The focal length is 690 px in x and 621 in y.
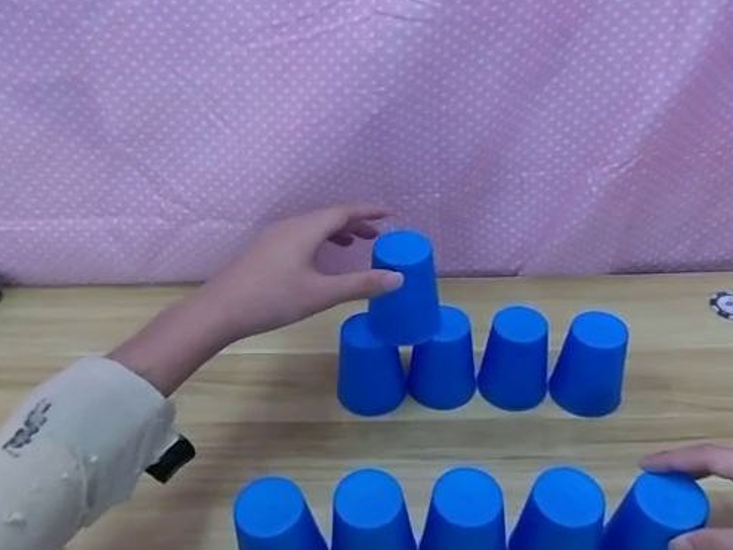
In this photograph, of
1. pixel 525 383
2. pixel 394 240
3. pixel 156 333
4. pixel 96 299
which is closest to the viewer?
pixel 156 333

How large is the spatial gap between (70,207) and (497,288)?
16.96 inches

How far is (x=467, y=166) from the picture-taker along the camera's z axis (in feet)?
2.029

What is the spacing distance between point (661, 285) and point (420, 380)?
11.27 inches

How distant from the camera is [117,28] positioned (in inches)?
21.92

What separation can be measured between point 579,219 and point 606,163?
2.61 inches

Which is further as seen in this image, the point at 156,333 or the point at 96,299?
the point at 96,299

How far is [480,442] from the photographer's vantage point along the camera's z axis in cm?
55.8

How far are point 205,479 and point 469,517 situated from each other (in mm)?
224

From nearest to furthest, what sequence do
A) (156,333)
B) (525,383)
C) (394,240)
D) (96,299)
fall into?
(156,333) → (394,240) → (525,383) → (96,299)

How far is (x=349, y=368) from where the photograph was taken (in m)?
0.562

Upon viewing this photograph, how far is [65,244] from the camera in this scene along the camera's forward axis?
694mm

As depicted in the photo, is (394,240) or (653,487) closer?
(653,487)

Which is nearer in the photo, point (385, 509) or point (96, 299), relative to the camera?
point (385, 509)

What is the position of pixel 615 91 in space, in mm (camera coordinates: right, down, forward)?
(214, -175, 572)

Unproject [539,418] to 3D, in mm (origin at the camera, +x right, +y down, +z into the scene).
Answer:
(143, 130, 573)

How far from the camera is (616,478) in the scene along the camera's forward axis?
52.4 centimetres

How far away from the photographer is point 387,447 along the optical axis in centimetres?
56.1

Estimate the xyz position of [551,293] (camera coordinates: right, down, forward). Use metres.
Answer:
(0.185, 0.020, 0.685)

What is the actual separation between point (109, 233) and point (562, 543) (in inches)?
19.78

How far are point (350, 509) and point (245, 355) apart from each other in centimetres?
26.2

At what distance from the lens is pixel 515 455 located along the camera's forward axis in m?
0.549

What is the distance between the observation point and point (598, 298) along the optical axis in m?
0.672
